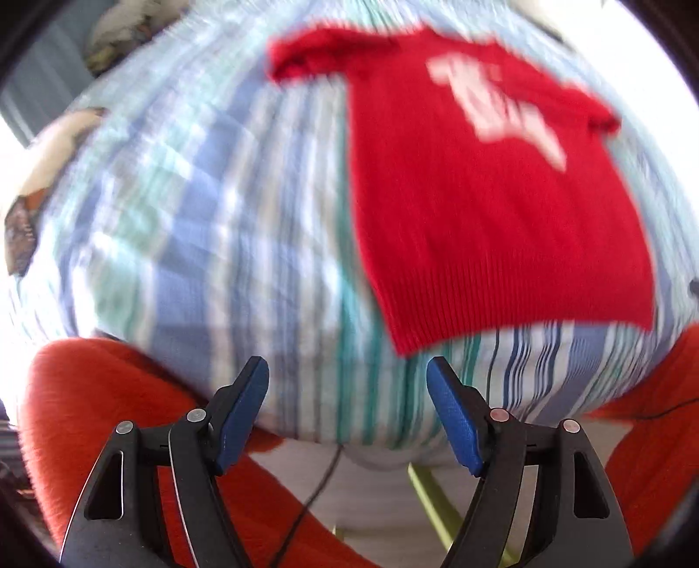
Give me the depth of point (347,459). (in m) 0.529 metres
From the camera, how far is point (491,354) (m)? 0.160 metres
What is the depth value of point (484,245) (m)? 0.164 metres
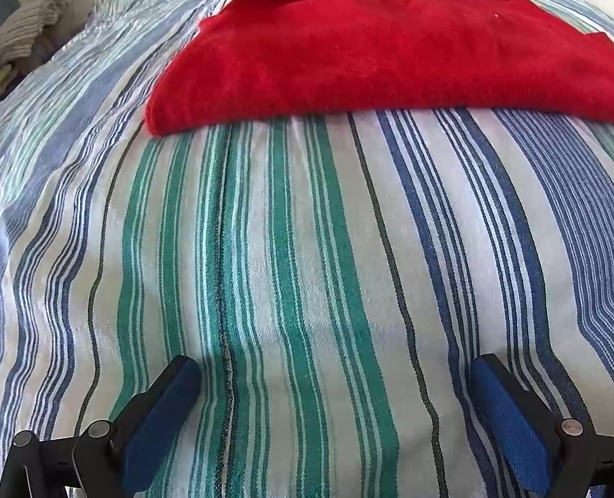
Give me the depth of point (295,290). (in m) 0.102 metres
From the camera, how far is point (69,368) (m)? 0.094 metres
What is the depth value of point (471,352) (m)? 0.088 metres
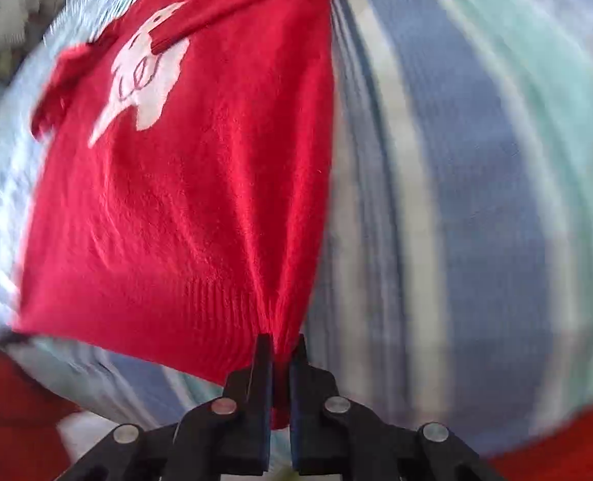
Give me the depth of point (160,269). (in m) 0.150 metres
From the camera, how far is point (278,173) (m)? 0.136 metres
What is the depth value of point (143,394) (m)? 0.164 metres
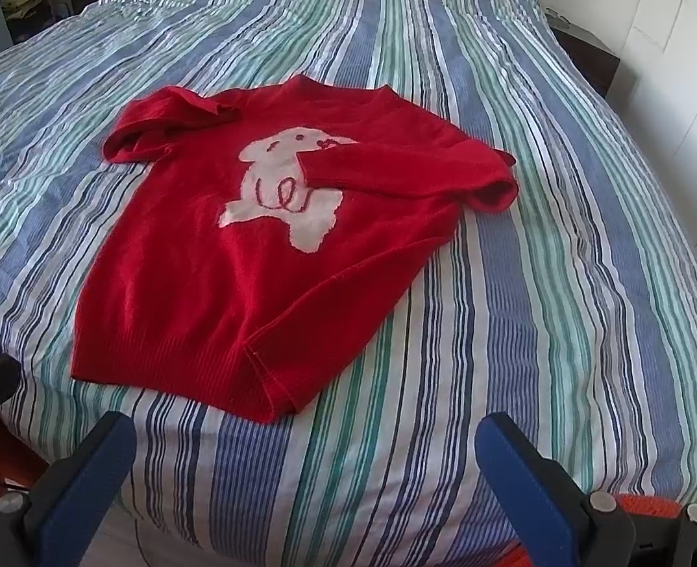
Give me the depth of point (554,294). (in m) 0.372 metres
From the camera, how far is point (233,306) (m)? 0.312 metres
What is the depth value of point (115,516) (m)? 0.545 metres
